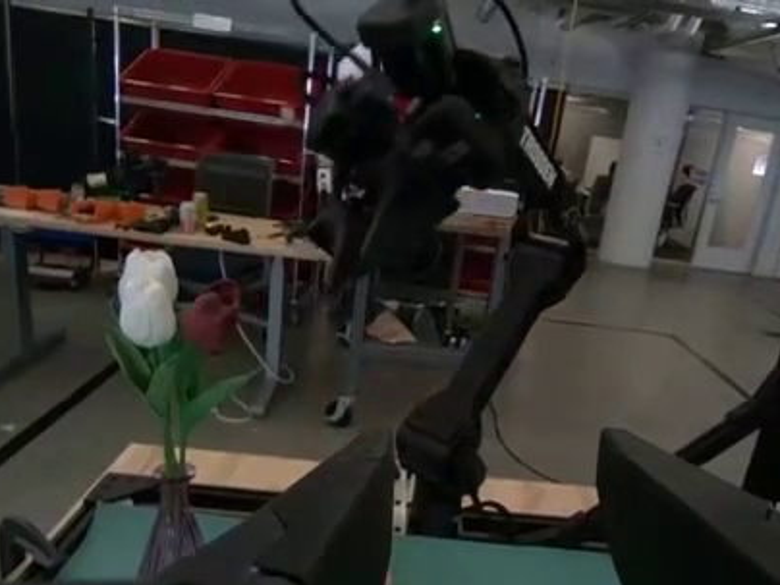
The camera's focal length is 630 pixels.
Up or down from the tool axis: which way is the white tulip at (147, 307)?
Down.
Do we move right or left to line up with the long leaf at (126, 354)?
left
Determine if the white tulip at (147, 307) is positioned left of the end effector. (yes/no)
Yes.
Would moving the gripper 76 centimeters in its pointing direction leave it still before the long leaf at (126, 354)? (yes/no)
No.
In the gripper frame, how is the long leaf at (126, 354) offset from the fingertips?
Left: 24.0 centimeters / down: 9.7 centimeters / forward: 32.1 centimeters.
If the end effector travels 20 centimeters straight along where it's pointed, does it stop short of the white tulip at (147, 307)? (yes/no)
Yes.
